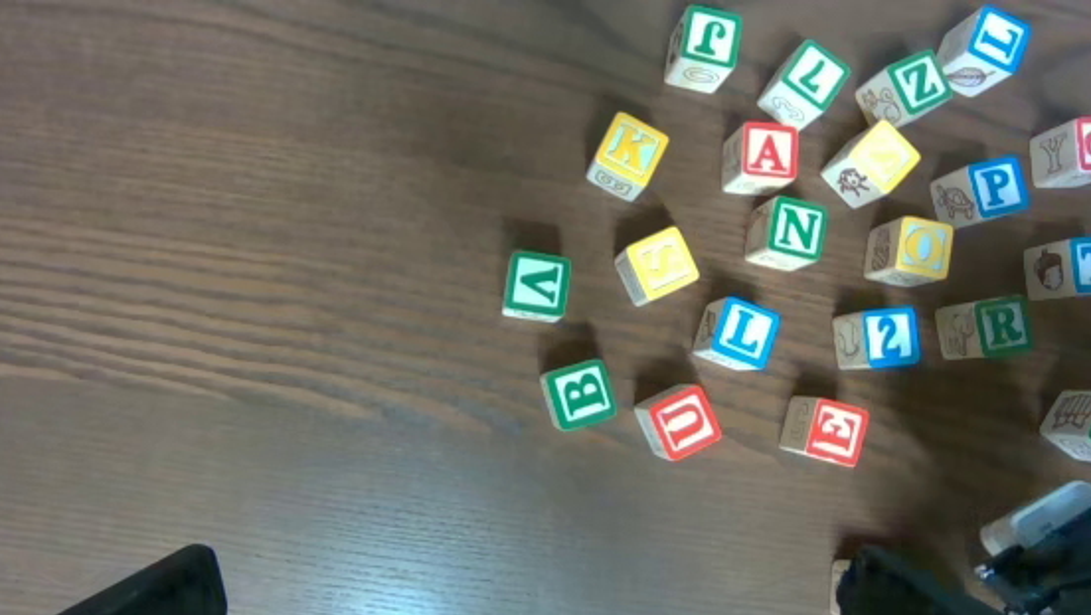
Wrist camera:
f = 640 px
how wide would u say the red-lettered cube near (676, 418) is
A. 2.8in
B. 5.4in
C. 10.4in
D. 1.4in
D

how wide the yellow block near (633, 145) is?
A. 6.2in
B. 1.2in
C. 2.0in
D. 3.6in
B

How far back from the lens is the yellow cube near (655, 263)?
A. 27.1in
B. 12.9in
B

